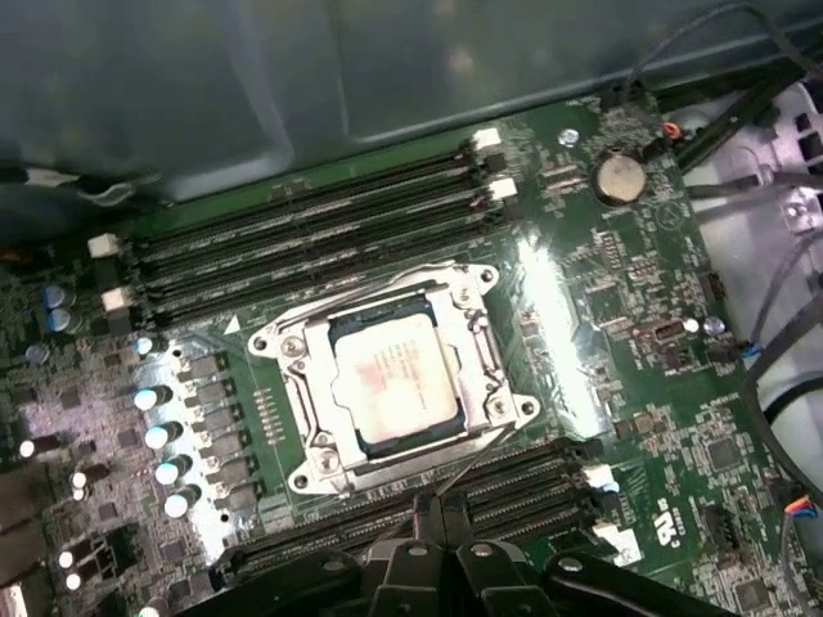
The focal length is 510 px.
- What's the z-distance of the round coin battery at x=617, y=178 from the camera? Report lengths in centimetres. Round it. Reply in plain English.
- From where the picture was taken, the round coin battery at x=617, y=178 is about 21 centimetres away.
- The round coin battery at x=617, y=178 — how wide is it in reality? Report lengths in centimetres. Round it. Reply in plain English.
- Edge to edge, the round coin battery at x=617, y=178 spans 2 centimetres.
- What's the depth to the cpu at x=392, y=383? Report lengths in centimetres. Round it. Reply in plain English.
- The cpu at x=392, y=383 lies at roughly 20 centimetres from the camera.
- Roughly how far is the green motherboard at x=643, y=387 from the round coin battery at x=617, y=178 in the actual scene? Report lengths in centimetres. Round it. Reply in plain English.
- The round coin battery at x=617, y=178 lies at a distance from the green motherboard at x=643, y=387 of about 9 centimetres.
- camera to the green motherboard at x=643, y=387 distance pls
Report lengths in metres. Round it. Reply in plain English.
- The camera sees the green motherboard at x=643, y=387 at a depth of 0.21 metres.
